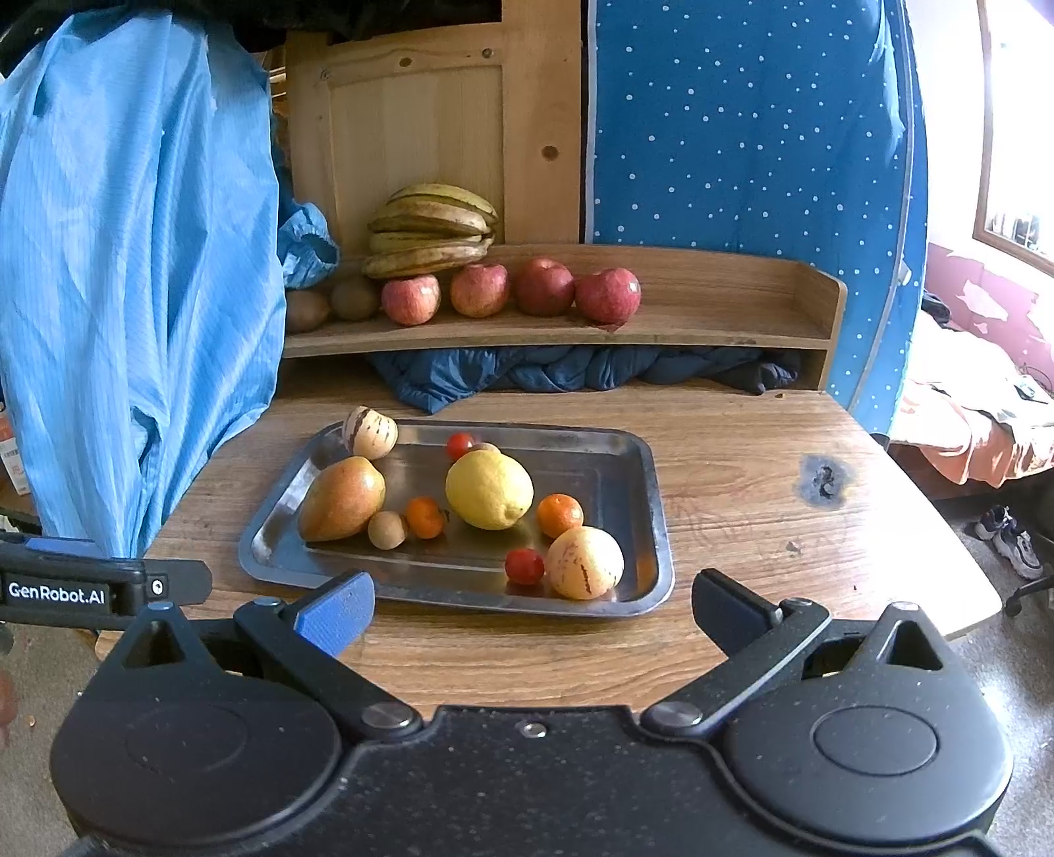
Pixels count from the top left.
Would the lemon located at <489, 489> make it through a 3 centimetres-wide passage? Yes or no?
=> No
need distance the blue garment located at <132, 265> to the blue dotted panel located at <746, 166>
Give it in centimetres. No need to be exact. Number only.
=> 62
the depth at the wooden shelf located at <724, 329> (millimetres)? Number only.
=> 495
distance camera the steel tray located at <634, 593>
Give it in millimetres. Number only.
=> 292
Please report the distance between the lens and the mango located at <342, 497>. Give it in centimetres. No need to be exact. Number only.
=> 31
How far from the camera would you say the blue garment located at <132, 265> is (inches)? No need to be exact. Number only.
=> 11
